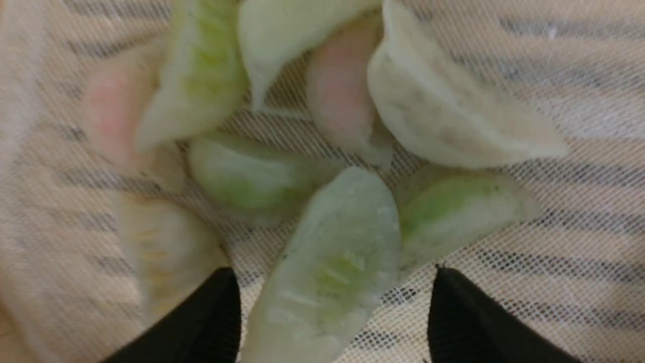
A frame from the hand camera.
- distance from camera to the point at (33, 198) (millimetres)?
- Approx. 140mm
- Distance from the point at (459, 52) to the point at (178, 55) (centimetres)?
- Approx. 7.3cm
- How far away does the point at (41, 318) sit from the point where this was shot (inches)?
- Approx. 5.6in
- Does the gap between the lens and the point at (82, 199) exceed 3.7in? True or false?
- True
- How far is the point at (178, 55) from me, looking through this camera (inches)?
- Approx. 4.1in
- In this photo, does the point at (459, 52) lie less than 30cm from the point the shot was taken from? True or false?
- True
